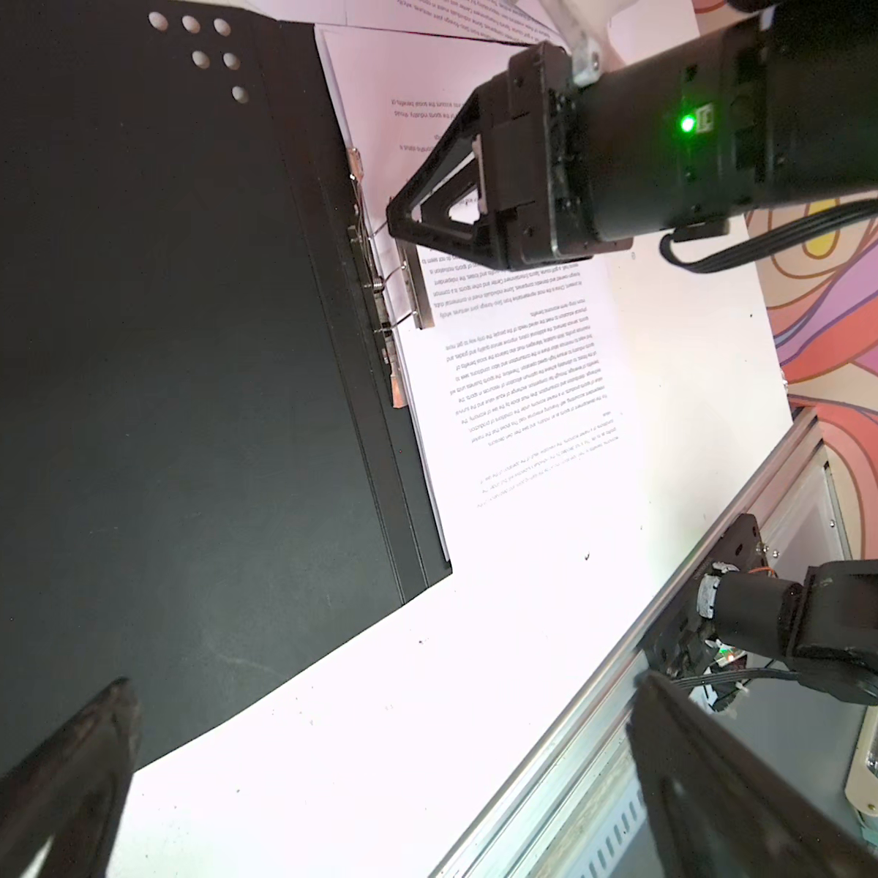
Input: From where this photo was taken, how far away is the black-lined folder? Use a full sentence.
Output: The black-lined folder has a depth from the camera of 8 inches.
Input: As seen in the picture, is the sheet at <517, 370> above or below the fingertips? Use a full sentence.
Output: In the picture, the sheet at <517, 370> is above the fingertips.
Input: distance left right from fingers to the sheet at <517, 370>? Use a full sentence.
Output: The horizontal offset in the image from the tool tip to the sheet at <517, 370> is 4 inches right.
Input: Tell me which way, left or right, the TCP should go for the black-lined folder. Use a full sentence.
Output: In the photo, the black-lined folder is found to the left of the gripper.
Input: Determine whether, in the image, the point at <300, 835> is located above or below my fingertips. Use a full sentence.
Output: The point at <300, 835> appears below the fingertips in the image.
